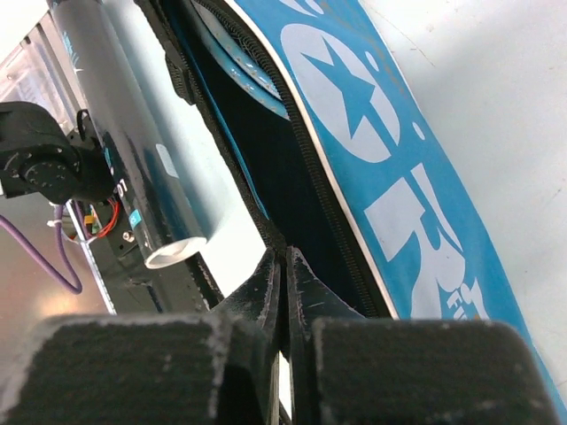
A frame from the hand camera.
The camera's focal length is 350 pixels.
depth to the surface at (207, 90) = 16.6 cm
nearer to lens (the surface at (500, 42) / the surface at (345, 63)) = The surface at (345, 63)
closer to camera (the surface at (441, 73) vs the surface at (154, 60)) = The surface at (441, 73)
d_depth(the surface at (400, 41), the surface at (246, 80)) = 16.6 cm
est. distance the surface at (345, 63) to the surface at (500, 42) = 19.2 cm
